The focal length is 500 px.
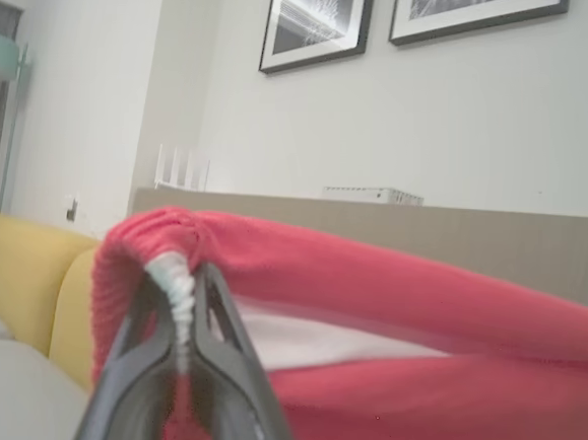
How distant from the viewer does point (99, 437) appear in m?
0.058

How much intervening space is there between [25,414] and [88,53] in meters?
1.930

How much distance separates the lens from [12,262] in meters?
1.668

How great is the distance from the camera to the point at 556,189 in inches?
45.37

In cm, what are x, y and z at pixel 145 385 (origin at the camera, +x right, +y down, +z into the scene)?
(-2.2, 2.5, 7.0)

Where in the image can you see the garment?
(442, 421)

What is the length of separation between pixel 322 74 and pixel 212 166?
556mm

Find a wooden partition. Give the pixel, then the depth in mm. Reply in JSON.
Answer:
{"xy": [544, 247], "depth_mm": 893}

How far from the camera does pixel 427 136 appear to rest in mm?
1364

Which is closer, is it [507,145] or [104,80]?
[507,145]

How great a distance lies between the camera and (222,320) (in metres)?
0.092

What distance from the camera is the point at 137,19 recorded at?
1970 millimetres

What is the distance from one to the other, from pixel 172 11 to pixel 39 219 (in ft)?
4.229

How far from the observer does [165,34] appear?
6.127 ft

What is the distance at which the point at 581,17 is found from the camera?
1174mm

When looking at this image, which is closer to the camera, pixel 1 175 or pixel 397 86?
pixel 397 86

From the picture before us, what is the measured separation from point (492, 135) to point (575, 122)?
0.534 feet

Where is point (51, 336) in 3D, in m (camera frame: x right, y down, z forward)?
(-0.745, 0.363, 1.418)

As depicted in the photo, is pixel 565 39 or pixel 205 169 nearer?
pixel 565 39
